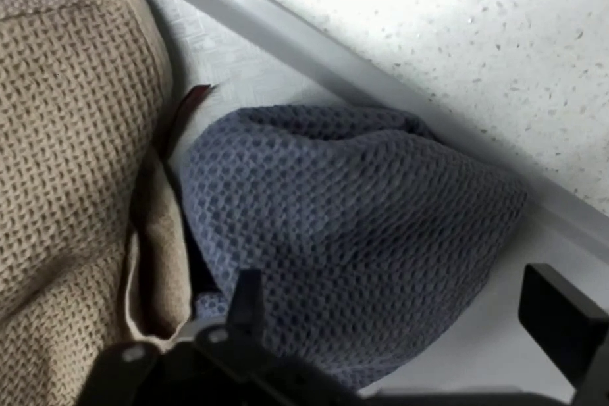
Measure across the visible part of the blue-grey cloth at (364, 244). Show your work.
Real size ~ 13.9 cm
Endpoints: (190, 148), (469, 303)
Apparent size = sqrt((469 - 190)**2 + (303 - 148)**2) = 319 px
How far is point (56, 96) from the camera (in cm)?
19.7
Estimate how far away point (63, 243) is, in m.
0.202
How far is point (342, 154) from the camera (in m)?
0.171
